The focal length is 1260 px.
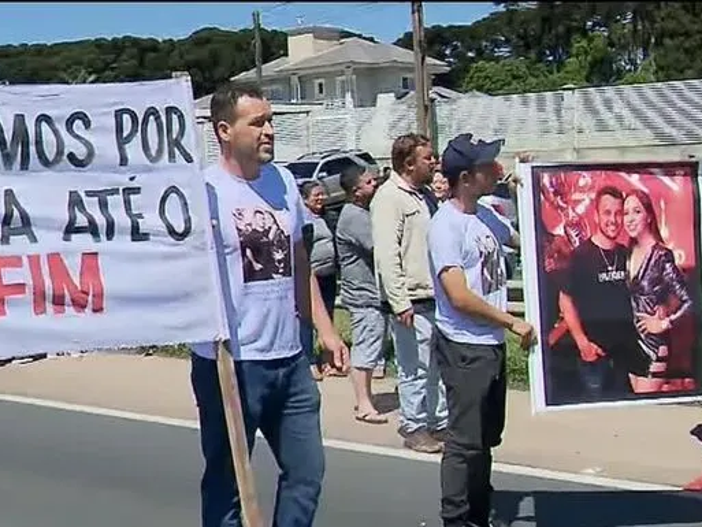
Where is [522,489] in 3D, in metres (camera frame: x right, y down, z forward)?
(0.86, 1.14, 6.40)

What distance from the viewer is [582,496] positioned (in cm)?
622

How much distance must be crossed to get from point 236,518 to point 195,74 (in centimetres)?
158

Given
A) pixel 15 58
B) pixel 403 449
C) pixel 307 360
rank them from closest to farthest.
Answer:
1. pixel 15 58
2. pixel 307 360
3. pixel 403 449

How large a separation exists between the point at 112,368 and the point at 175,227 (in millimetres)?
7394

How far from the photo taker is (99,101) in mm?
4318

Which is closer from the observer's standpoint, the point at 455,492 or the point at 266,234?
the point at 266,234

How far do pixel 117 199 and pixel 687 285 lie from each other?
8.61 feet

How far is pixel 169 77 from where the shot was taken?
4.42m

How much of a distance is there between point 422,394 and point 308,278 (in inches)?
113

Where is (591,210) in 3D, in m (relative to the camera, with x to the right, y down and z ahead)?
(1.05, -0.23, 5.52)

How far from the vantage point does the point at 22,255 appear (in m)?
4.16

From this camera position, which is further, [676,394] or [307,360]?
[676,394]

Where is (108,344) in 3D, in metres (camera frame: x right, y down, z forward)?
(-0.82, 0.27, 4.25)

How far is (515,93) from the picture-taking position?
5013mm

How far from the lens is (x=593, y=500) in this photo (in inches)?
241

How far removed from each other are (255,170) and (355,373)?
167 inches

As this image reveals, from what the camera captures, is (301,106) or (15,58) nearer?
(15,58)

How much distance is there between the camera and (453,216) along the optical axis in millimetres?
5215

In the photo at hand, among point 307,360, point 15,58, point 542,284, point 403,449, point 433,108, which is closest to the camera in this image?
point 15,58

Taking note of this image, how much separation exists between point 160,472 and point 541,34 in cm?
596

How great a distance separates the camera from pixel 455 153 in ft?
17.0

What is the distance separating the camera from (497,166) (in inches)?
206
